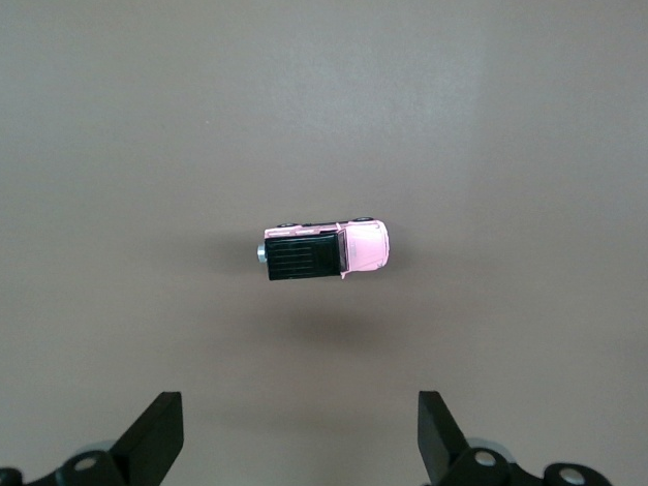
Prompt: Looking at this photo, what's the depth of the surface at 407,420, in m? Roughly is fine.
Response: ~0.46 m

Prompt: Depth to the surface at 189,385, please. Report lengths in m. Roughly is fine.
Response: ~0.47 m

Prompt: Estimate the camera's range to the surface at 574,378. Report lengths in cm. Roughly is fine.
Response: ~44 cm

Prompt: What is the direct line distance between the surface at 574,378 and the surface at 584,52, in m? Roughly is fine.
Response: ~0.34 m

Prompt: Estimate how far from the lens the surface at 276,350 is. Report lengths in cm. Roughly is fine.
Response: ~46 cm

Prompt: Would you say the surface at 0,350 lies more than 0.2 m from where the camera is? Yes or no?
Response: yes

